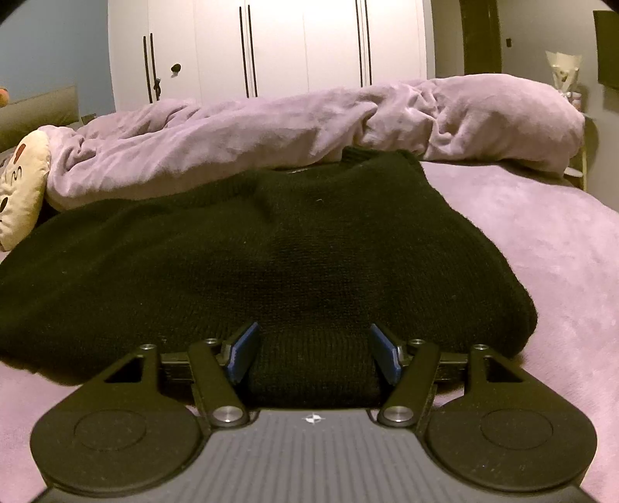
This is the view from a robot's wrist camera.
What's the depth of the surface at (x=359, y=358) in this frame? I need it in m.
Its depth is about 0.112m.
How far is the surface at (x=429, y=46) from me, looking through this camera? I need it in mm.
1451mm from the camera.
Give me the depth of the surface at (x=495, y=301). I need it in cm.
Around 12.3cm.
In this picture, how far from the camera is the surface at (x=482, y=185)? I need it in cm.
It's roughly 33.3cm from the lens.
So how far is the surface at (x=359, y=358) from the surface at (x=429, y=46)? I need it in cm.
I'd say 216.8cm.
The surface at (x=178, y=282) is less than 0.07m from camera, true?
Nope
